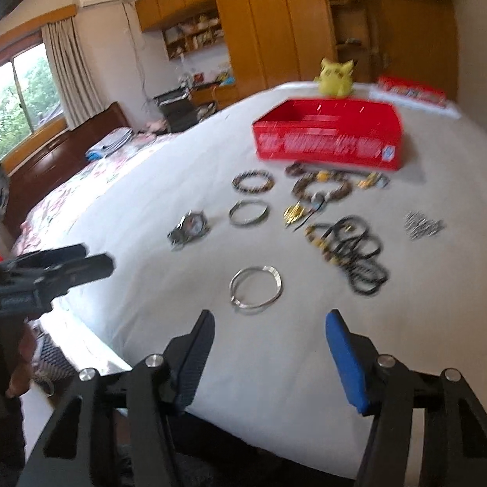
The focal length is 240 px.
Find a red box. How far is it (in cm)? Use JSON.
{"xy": [350, 131], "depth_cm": 30.3}
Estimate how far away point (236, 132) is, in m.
0.534
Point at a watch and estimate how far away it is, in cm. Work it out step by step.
Pixel: (194, 227)
Edges: (182, 217), (193, 240)
Size in the image = √((193 - 182)² + (240 - 217)²) = 25 px
Real size ≈ 3.1 cm
Depth = focal length × real size / size in the image = 240 × 3.1 / 25 = 29.8 cm
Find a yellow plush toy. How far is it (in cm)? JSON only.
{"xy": [335, 81], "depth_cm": 66.9}
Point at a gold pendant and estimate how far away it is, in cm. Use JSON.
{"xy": [293, 212], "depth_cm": 27.0}
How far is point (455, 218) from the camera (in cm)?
23.1
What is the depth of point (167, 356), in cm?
7.9
